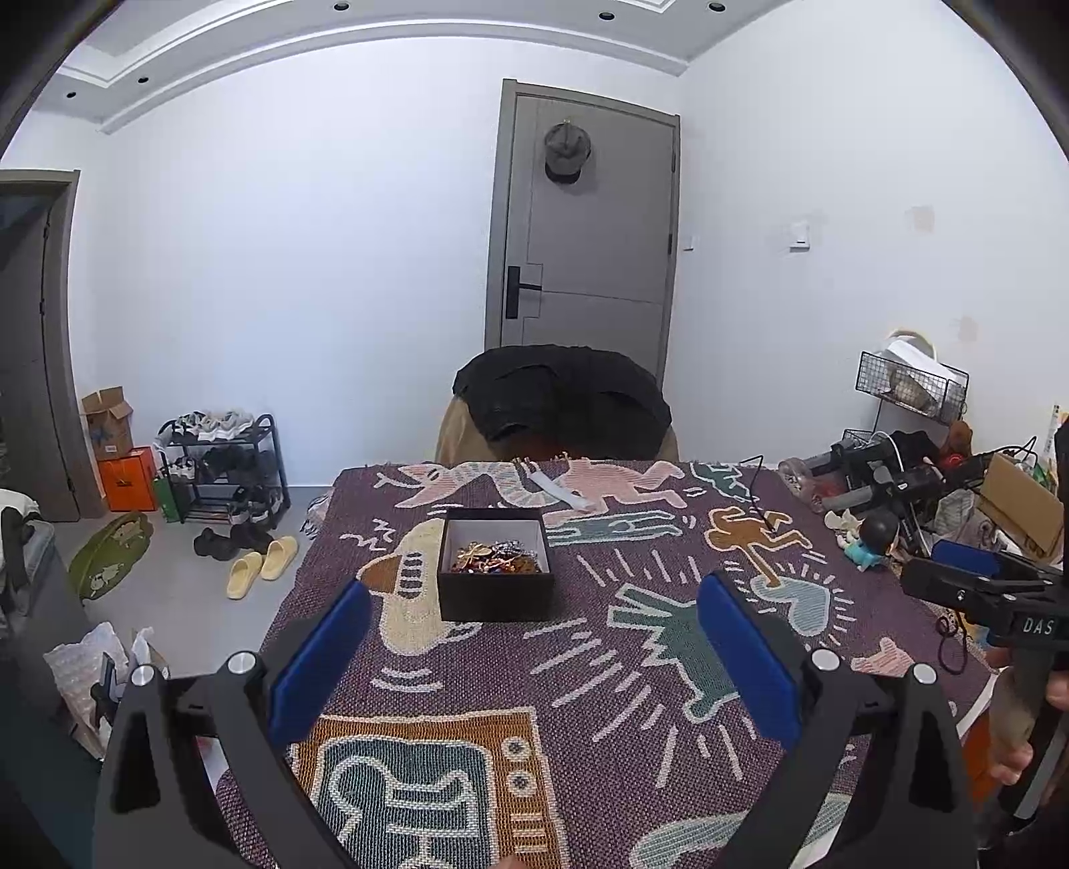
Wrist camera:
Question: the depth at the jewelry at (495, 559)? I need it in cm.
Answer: It's about 40.4 centimeters away.

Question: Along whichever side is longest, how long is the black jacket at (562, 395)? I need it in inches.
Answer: 19.0 inches end to end.

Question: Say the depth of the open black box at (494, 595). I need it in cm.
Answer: The open black box at (494, 595) sits about 35.5 centimeters away.

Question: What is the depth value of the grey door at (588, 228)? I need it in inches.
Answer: Close to 65.0 inches.

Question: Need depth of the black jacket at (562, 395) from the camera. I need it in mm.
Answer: About 866 millimeters.

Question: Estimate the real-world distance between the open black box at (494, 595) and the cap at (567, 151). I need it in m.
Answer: Straight line: 1.752 meters.

